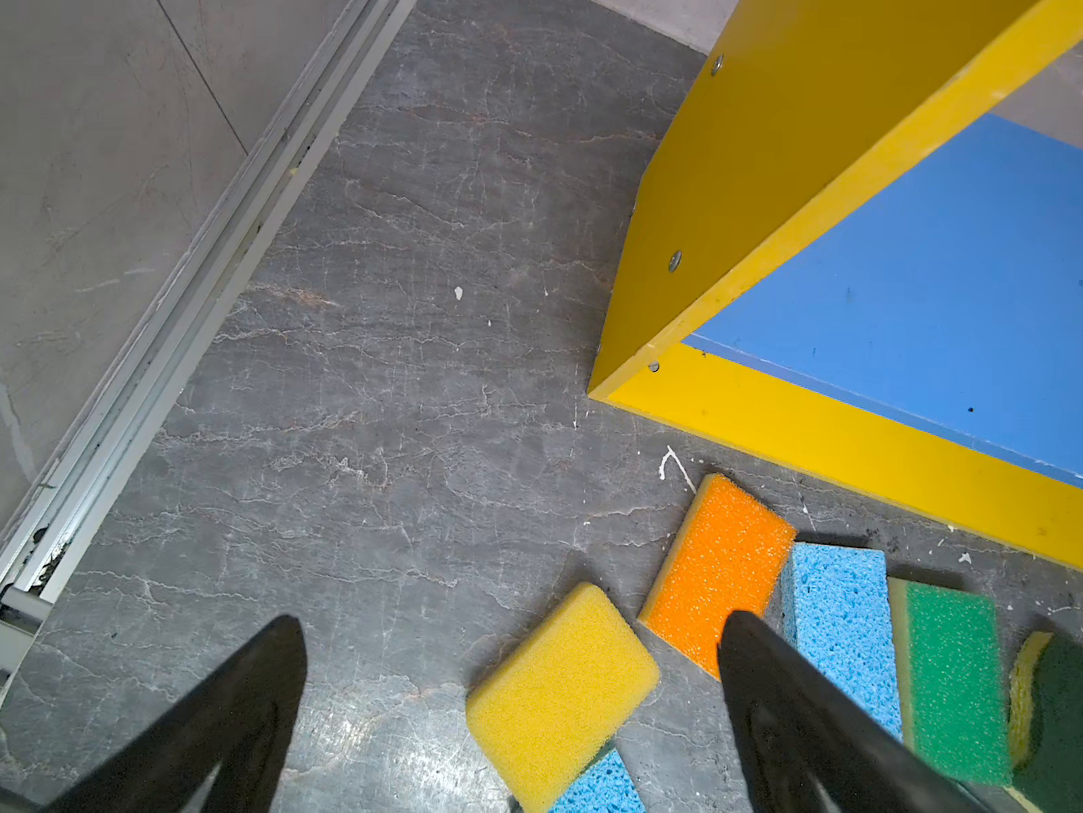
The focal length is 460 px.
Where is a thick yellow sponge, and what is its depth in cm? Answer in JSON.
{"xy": [563, 692], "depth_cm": 28.5}
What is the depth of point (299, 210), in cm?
36.7
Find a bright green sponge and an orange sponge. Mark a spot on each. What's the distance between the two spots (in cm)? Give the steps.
Bright green sponge: pixel (946, 636), depth ≈ 32.7 cm
Orange sponge: pixel (725, 560), depth ≈ 32.2 cm
Offset across the image ≈ 17.0 cm
Depth offset = 32.7 − 32.2 = 0.5 cm
Distance = √(offset across the image² + depth offset²) = √(17.0² + 0.5²) = 17.0 cm
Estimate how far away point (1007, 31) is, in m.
0.085
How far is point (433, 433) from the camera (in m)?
0.337
